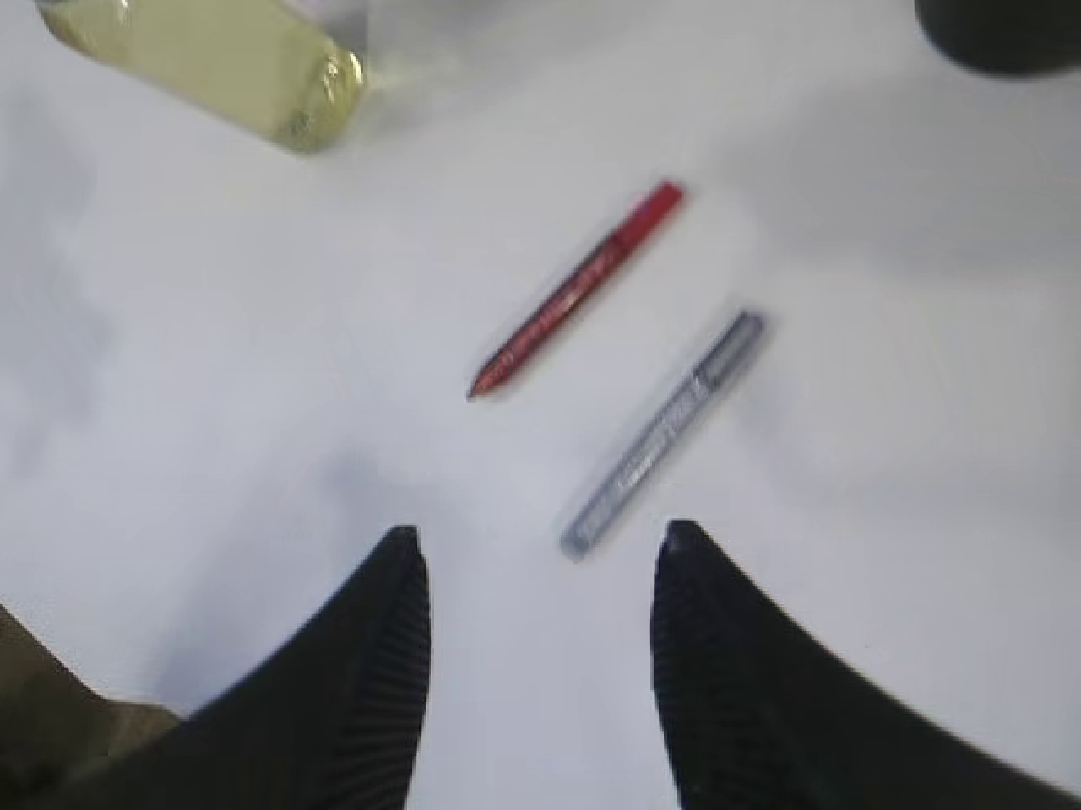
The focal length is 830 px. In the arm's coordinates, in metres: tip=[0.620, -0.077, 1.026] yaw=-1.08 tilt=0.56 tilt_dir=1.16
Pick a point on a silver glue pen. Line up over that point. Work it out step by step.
Silver glue pen: pixel (711, 380)
Going straight down, the gripper lands at: (732, 436)
Offset right in the image ≈ -0.008 m
Offset up in the image ≈ 0.023 m
Image right, in the arm's axes = (cos(yaw), sin(yaw)) = (cos(-1.08), sin(-1.08)) = (0.471, -0.882)
Image up, in the arm's axes = (-sin(yaw), cos(yaw)) = (0.882, 0.471)
Move = offset right · image right + offset up · image up = -0.008 · (0.471, -0.882) + 0.023 · (0.882, 0.471) = (0.017, 0.018) m
Goal = tip + move = (0.620, -0.077) + (0.017, 0.018) = (0.637, -0.059) m
Length of the move = √(0.017² + 0.018²) = 0.025 m
Already lined up (within 0.02 m)? 0.025 ≥ 0.02, so no
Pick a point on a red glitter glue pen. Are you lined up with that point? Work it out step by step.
Red glitter glue pen: pixel (625, 240)
Going straight down, the gripper lands at: (732, 436)
Offset right in the image ≈ -0.045 m
Offset up in the image ≈ 0.084 m
Image right, in the arm's axes = (cos(yaw), sin(yaw)) = (cos(-1.08), sin(-1.08)) = (0.471, -0.882)
Image up, in the arm's axes = (-sin(yaw), cos(yaw)) = (0.882, 0.471)
Move = offset right · image right + offset up · image up = -0.045 · (0.471, -0.882) + 0.084 · (0.882, 0.471) = (0.053, 0.079) m
Goal = tip + move = (0.620, -0.077) + (0.053, 0.079) = (0.673, 0.002) m
Length of the move = √(0.053² + 0.079²) = 0.095 m
Lined up (within 0.02 m)? 0.095 ≥ 0.02, so no
